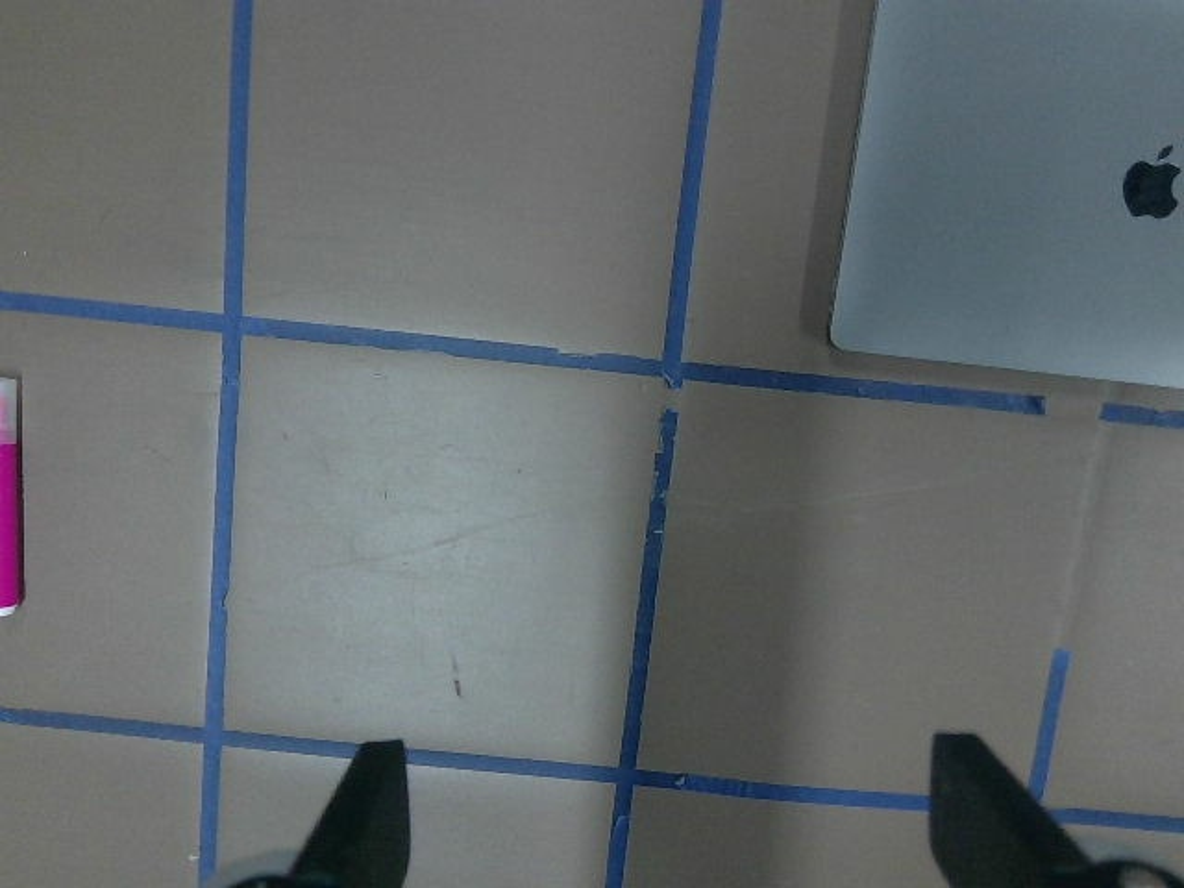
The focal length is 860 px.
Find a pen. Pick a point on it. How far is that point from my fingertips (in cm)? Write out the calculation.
Where the fingertips would meet: at (663, 755), depth ≈ 16.0 cm
Pen: at (10, 502), depth ≈ 47.3 cm
Ahead = object depth − fingertip depth = 47.3 − 16.0 = 31.3 cm
Right of the fingertips ≈ -33.7 cm
Down from the fingertips ≈ -2.7 cm
Total distance = √(ahead² + right² + down²) = √(31.3² + (-33.7)² + (-2.7)²) = 46.1 cm
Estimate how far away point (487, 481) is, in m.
0.479
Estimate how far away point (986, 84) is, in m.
0.438
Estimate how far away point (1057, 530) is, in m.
0.481
